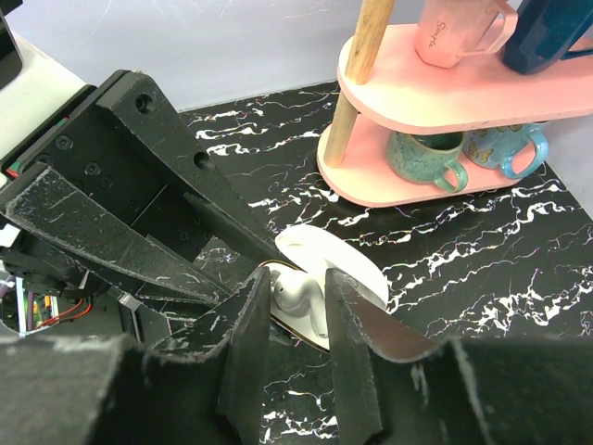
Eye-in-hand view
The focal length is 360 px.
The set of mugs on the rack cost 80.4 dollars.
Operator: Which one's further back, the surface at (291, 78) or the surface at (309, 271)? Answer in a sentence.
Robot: The surface at (291, 78) lies farther out.
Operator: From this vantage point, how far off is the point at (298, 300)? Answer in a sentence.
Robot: The point at (298, 300) sits about 5.8 inches away.
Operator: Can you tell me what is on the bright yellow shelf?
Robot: The shelf is pink rather than yellow, and it has mugs on it.
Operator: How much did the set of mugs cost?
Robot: The set of mugs cost 80.4 dollars.
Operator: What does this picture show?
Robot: Your gripper and another black robotic gripper are at a glossy white object above a black marbled surface, with a pink two-tier shelf of mugs behind them.
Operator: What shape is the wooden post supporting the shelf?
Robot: A long, round cylinder
